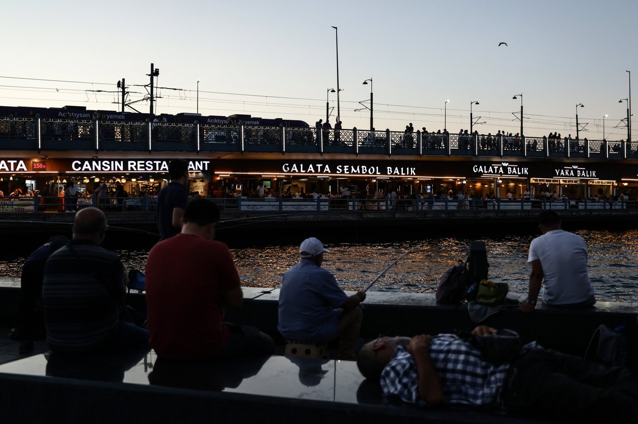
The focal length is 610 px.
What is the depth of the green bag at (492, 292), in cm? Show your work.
Opposite edges: (478, 288), (507, 293)
Actual size ≈ 25.5 cm
Size in pixels = √((507 - 478)² + (293 - 288)²) = 29 px
Depth = focal length · actual size / size in pixels = 610 · 25.5 / 29 = 536.4 cm
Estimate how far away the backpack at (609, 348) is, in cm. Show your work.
Opposite edges: (585, 353), (628, 353)
Actual size ≈ 30.0 cm
Size in pixels = 628 - 585 = 43 px
Depth = focal length · actual size / size in pixels = 610 · 30.0 / 43 = 425.6 cm
